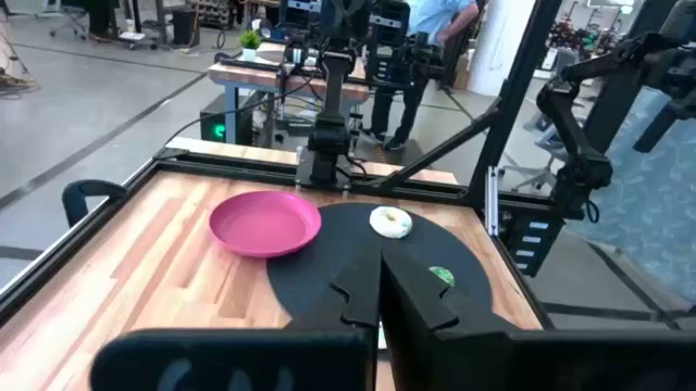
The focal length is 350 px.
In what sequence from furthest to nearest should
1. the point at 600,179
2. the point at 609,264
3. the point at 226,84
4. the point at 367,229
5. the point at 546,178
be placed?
the point at 546,178, the point at 609,264, the point at 226,84, the point at 600,179, the point at 367,229

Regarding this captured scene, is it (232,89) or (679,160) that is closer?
(232,89)

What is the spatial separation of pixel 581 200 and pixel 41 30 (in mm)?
6874

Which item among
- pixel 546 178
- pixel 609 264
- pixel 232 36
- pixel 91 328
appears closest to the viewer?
pixel 91 328

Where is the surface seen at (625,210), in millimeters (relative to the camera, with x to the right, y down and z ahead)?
(1879, 77, 2379)

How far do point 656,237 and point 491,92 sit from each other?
3.104 m

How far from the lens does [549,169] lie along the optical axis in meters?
2.974

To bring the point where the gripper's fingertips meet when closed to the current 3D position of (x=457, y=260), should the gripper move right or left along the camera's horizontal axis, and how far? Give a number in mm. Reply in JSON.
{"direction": "right", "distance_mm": 188}

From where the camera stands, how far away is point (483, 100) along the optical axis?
483.8 centimetres

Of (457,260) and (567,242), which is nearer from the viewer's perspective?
(457,260)

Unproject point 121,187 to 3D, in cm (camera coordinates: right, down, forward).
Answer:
(-42.5, -2.1, 64.7)

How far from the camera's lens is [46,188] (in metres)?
2.061

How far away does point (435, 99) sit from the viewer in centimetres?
482.4

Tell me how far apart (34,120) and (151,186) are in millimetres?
2987

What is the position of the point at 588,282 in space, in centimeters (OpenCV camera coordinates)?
(144.2, 50.9, 211.1)

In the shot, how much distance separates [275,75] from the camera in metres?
1.767

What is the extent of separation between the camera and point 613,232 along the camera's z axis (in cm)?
246.7

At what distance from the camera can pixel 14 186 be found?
2.047 m

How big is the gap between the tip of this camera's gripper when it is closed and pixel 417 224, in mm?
642

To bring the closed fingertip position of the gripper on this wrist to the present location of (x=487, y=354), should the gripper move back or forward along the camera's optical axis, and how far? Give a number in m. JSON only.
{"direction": "back", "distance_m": 0.068}

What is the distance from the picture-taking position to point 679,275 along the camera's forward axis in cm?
207.5

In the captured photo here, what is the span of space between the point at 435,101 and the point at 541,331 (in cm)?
507.5

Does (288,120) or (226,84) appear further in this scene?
(288,120)

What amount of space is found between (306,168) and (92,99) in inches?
136.99

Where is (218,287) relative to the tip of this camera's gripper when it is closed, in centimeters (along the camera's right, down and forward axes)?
(-20.5, 11.1, 40.7)

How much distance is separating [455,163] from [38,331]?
9.089 ft

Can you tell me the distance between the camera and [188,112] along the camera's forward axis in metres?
3.343
